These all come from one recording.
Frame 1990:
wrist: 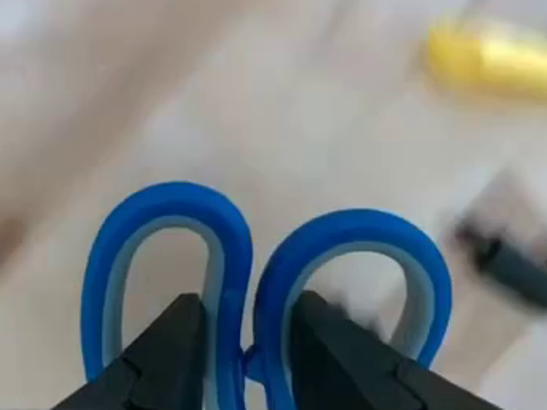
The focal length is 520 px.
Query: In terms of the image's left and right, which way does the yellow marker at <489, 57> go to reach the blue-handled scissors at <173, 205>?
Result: Left
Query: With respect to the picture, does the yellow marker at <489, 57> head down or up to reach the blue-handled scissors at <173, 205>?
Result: Down
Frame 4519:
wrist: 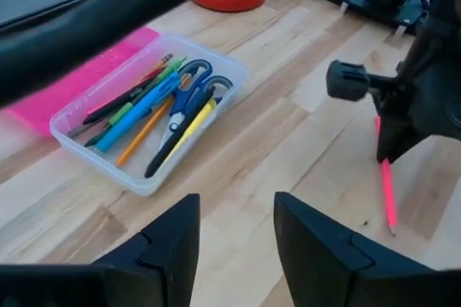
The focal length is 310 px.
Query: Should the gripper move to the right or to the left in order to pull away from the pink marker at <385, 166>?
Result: Left
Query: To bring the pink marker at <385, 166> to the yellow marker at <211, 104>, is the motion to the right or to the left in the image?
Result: Left
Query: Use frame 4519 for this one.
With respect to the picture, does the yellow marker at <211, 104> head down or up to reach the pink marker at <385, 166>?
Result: Down
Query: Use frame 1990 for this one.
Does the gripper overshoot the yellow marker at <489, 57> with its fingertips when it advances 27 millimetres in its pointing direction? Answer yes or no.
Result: No
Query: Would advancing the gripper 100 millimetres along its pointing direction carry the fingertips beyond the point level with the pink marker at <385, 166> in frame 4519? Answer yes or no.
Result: No
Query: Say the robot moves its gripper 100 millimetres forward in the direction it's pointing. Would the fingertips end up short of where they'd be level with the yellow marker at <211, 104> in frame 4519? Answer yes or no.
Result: Yes
